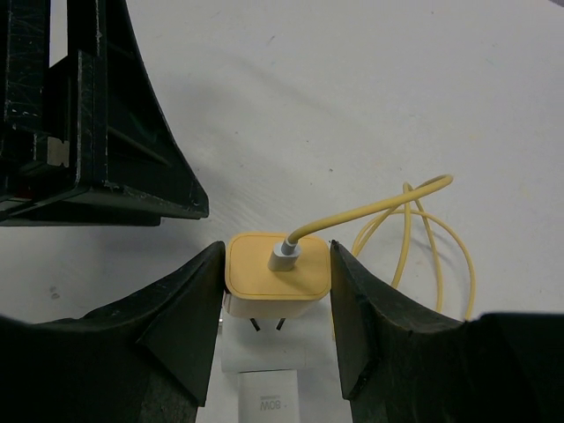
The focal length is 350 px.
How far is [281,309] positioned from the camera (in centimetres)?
14.1

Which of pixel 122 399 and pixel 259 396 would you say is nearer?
pixel 122 399

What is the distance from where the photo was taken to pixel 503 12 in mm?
436

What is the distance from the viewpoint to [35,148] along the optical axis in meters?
0.104

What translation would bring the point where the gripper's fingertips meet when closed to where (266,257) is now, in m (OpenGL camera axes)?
(-0.003, 0.000, 0.015)

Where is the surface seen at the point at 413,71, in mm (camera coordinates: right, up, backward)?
(133, 147, -367)

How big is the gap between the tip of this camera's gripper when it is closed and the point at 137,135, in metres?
0.081

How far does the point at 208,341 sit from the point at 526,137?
37.7 centimetres

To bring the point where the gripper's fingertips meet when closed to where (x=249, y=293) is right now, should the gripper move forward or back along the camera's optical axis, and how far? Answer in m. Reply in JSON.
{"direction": "back", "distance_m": 0.022}

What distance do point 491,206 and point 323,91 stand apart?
7.37 inches

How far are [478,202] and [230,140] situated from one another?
0.740 ft

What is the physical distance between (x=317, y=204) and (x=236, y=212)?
66 millimetres

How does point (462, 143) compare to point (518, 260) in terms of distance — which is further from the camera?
point (462, 143)

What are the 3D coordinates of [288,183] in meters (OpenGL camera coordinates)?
(0.000, 0.021, -0.287)

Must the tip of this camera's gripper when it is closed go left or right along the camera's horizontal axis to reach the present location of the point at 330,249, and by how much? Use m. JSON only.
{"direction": "right", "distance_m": 0.022}

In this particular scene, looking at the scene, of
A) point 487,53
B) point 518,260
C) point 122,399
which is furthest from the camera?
point 487,53

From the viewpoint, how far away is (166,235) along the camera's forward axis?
0.254m

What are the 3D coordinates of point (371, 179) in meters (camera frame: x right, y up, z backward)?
(0.071, 0.026, -0.301)

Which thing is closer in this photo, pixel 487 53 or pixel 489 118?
pixel 489 118

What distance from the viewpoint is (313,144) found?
0.307m

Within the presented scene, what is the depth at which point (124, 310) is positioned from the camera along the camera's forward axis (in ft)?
0.260

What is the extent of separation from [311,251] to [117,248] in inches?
6.70

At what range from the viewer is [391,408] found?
0.211 feet

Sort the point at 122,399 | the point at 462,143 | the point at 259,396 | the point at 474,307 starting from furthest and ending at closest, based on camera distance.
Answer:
the point at 462,143 → the point at 474,307 → the point at 259,396 → the point at 122,399

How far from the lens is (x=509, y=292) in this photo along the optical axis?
0.275 meters

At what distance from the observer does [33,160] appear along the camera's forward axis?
104 mm

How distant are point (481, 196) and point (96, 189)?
30.8 centimetres
